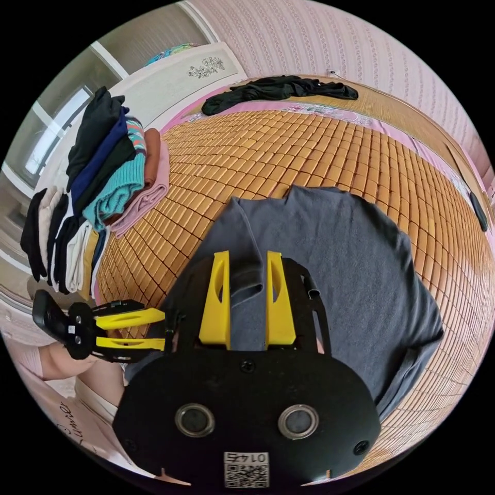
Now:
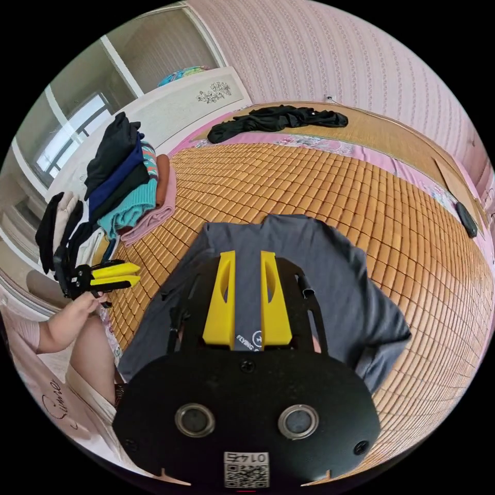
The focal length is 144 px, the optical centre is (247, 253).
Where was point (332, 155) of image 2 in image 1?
[351, 125]
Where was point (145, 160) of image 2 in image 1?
[130, 134]
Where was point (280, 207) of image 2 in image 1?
[304, 177]
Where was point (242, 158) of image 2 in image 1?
[246, 125]
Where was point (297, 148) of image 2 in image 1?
[309, 115]
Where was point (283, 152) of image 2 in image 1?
[294, 119]
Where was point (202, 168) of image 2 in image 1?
[198, 140]
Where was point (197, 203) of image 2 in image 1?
[195, 177]
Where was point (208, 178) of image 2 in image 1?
[207, 149]
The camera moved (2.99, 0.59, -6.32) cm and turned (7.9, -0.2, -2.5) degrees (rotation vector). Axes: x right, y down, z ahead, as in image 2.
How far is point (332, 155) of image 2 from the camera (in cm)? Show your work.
In image 1: (351, 125)
Lens distortion: too large to triangulate
Depth by eye ≈ 31.0 cm
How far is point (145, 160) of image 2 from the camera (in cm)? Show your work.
In image 1: (130, 134)
Lens distortion: too large to triangulate
Depth by eye ≈ 29.7 cm
